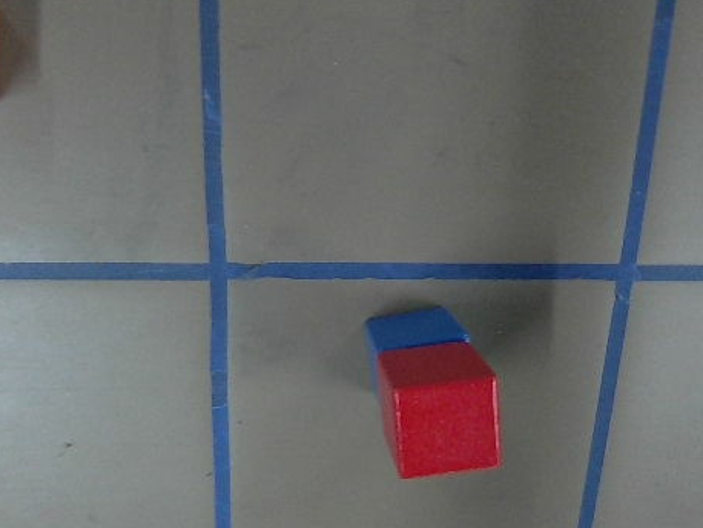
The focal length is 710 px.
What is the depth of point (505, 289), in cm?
41.5
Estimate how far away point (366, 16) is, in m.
0.366
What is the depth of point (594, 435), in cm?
44.6
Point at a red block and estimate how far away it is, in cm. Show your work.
Location: (436, 390)
Opposite edges: (432, 345), (447, 472)
Apparent size = sqrt((447 - 432)^2 + (472 - 345)^2) = 128 px
True size ≈ 6.4 cm
Depth = focal length * true size / apparent size = 710 * 6.4 / 128 = 35.5 cm
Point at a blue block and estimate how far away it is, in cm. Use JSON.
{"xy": [430, 326], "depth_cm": 39.0}
